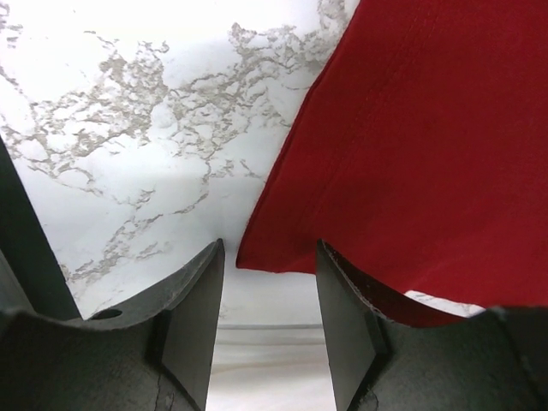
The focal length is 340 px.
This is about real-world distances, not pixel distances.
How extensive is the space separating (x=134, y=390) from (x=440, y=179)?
0.128 metres

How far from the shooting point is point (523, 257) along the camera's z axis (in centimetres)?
16.7

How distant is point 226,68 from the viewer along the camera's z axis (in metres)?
0.108

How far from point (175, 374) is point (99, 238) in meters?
0.087

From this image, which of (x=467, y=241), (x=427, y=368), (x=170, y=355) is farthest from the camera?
(x=467, y=241)

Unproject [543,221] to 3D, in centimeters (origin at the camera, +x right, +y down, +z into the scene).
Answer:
(12.6, 0.7, 15.4)

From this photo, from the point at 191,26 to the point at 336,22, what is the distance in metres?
0.044

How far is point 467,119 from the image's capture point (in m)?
0.122

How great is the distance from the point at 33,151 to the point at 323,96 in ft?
0.344

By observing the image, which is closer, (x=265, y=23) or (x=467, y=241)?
(x=265, y=23)

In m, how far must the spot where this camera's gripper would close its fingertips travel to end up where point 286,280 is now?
0.025

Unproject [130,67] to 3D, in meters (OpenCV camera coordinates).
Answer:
(-0.045, -0.044, 0.105)

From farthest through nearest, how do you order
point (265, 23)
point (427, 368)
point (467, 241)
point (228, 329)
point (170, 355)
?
point (228, 329) > point (467, 241) > point (265, 23) > point (170, 355) > point (427, 368)

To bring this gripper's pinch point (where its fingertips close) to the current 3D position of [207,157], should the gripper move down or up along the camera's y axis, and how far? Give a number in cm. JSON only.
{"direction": "up", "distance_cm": 3.9}

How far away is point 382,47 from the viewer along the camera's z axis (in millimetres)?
105

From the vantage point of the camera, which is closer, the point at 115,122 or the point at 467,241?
the point at 115,122

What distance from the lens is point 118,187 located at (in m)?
0.130

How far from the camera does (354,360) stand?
0.268 ft

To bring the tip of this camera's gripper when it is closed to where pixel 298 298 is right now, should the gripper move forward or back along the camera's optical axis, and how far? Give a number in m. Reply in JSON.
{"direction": "forward", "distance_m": 0.025}

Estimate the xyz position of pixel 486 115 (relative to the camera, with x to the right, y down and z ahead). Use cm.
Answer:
(7.8, -3.3, 12.1)

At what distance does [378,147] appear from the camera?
0.412 feet

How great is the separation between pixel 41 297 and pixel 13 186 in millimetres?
65

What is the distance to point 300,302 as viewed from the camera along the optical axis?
0.177m

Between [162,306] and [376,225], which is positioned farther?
[376,225]

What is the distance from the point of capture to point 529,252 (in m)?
0.165

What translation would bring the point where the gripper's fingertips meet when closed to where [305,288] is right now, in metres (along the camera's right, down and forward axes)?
(0.019, 0.021, 0.021)

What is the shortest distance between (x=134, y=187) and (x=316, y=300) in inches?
4.21
